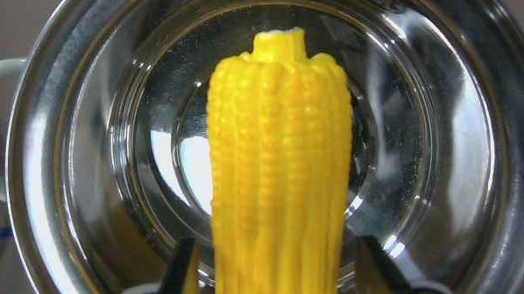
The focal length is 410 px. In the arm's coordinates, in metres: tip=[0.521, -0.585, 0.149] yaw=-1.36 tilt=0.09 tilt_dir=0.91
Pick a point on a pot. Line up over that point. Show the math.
Pot: pixel (130, 206)
Going straight down, the gripper lands at: (275, 256)
Error right in the image ≈ -0.089 m
Error up in the image ≈ -0.002 m
Image right, in the arm's axes = (cos(yaw), sin(yaw)) = (cos(-1.36), sin(-1.36)) = (0.209, -0.978)
Image up, in the arm's axes = (-sin(yaw), cos(yaw)) = (0.978, 0.209)
Move = error right · image right + error up · image up = -0.089 · (0.209, -0.978) + (-0.002) · (0.978, 0.209) = (-0.021, 0.087) m
New position = tip + move = (0.521, -0.585) + (-0.021, 0.087) = (0.500, -0.498) m
Distance to move = √((-0.021)² + 0.087²) = 0.089 m
Already lined up (within 0.02 m)? 0.089 ≥ 0.02, so no
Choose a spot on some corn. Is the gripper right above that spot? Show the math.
Corn: pixel (279, 110)
Going straight down, the gripper lands at: (275, 256)
Error right in the image ≈ 0.002 m
Error up in the image ≈ 0.059 m
Image right, in the arm's axes = (cos(yaw), sin(yaw)) = (cos(-1.36), sin(-1.36)) = (0.209, -0.978)
Image up, in the arm's axes = (-sin(yaw), cos(yaw)) = (0.978, 0.209)
Move = error right · image right + error up · image up = 0.002 · (0.209, -0.978) + 0.059 · (0.978, 0.209) = (0.058, 0.010) m
New position = tip + move = (0.521, -0.585) + (0.058, 0.010) = (0.579, -0.575) m
Distance to move = √(0.058² + 0.010²) = 0.059 m
Lined up (within 0.02 m)? 0.059 ≥ 0.02, so no
